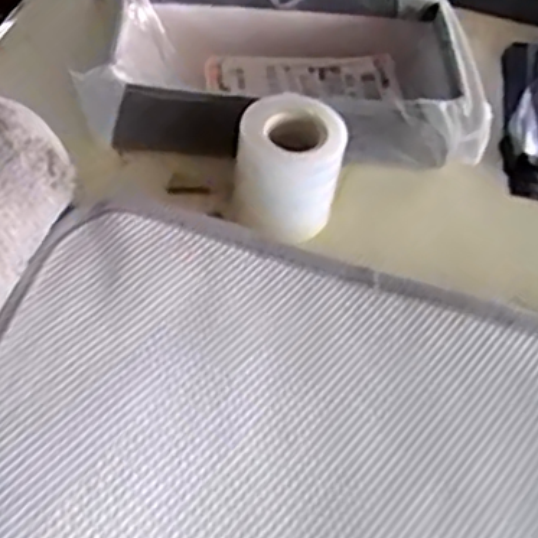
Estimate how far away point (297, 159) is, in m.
0.474
